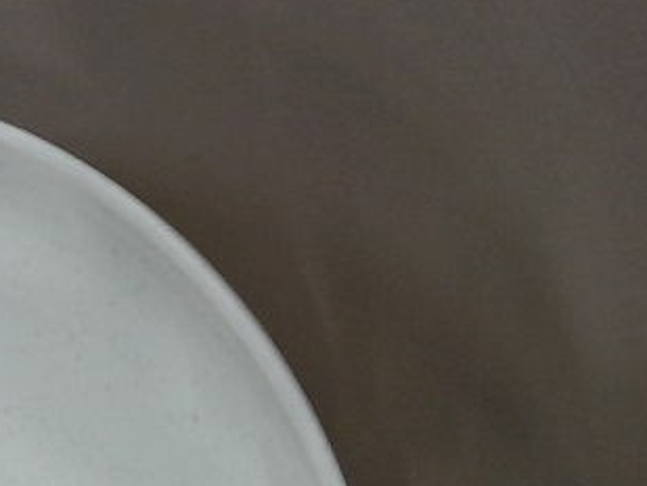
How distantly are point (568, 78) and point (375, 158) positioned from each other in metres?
0.034

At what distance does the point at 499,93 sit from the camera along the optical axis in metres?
0.157

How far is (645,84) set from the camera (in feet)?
0.490

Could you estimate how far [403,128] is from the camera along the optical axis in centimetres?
16.3

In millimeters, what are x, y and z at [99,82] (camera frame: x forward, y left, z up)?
(180, 42, 30)

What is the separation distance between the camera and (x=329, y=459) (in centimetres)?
16.9

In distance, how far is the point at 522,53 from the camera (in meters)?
0.154

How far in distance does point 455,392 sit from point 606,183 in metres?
0.044

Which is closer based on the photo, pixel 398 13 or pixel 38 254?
pixel 398 13

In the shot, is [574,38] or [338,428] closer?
[574,38]

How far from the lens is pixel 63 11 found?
180 millimetres

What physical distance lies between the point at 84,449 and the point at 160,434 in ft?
0.059

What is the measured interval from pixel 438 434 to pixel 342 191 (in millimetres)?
45

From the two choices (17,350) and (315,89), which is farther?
(17,350)

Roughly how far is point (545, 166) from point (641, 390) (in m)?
0.039

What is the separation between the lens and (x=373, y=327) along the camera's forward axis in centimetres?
17.1

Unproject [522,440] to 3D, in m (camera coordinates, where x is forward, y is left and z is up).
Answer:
(0.166, -0.033, -0.033)

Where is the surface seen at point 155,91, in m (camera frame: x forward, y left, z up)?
(0.176, 0.031, 0.028)

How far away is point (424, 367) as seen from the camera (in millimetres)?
169

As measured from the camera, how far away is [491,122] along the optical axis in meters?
0.158
